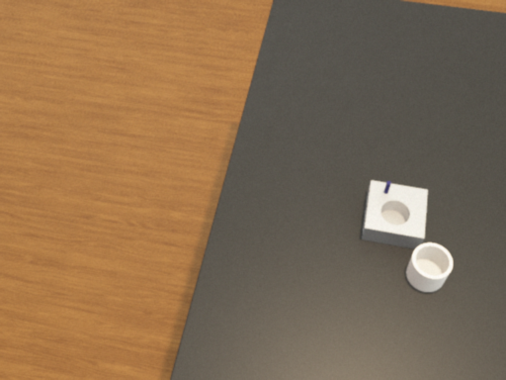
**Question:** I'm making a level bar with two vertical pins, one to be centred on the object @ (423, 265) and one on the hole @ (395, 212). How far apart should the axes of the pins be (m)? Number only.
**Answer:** 0.095

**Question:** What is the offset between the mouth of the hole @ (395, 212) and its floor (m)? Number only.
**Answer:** 0.029

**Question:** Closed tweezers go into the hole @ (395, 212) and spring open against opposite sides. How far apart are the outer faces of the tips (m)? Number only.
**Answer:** 0.044

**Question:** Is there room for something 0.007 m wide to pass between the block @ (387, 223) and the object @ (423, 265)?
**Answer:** yes

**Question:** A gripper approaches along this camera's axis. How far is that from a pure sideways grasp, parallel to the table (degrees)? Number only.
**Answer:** 56

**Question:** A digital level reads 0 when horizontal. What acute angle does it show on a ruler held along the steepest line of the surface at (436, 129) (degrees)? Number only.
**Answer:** 0

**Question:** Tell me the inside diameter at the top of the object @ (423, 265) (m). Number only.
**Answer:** 0.048

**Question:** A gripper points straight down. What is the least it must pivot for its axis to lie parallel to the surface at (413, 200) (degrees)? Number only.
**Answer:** 90

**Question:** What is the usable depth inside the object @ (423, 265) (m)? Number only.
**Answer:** 0.042

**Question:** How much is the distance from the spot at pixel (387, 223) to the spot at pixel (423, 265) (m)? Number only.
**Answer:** 0.082

